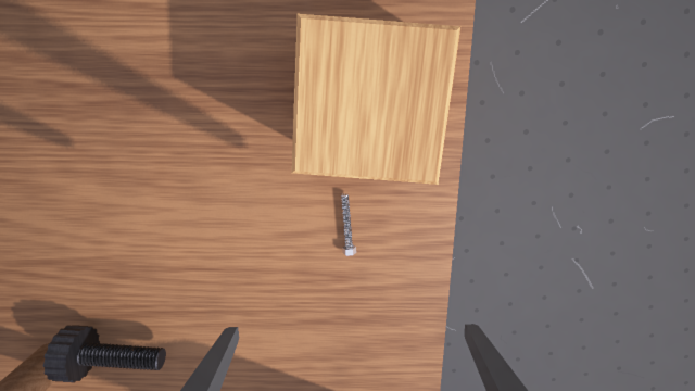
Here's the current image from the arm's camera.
Up or down relative to the camera picture to get the arm pointing at the cube?
Answer: Up
pointing at the bolt @ column 348, row 230: required horizontal and vertical move
Answer: Left 0.001 m; up 0.004 m
If you want to line up with the bolt @ column 85, row 352, is it a left or a right move?
Answer: Left
if the hand moves 0.19 m straight ahead, does it still fall short of the bolt @ column 348, row 230
Reply YES or NO.
Answer: NO
Tell me whether pixel column 177, row 221 is above or below the gripper axis in the wrist view, and how far.
Answer: Up 0.007 m
From where the fingers are now, what move reaches pixel column 484, row 16? Give all three directions.
Answer: Right 0.060 m; up 0.106 m; forward 0.081 m
how far sideways is the cube from the tool tip
Answer: Right 0.007 m
